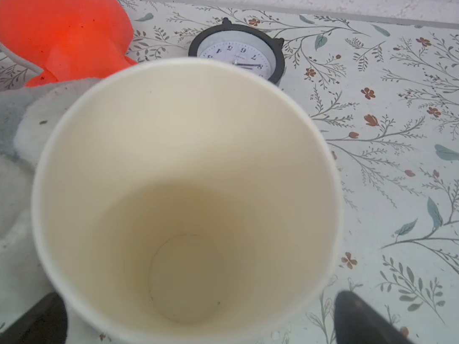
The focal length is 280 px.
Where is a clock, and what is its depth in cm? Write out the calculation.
Location: (237, 44)
Opposite edges: (199, 34), (283, 61)
Size in the image = √((283 - 199)² + (61 - 34)²) = 88 px
Actual size ≈ 9.6 cm
Distance from the camera = focal length × actual size / size in the image = 280 × 9.6 / 88 = 30.5 cm
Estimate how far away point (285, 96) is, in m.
0.098
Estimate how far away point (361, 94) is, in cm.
32.8
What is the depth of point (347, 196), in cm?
26.1
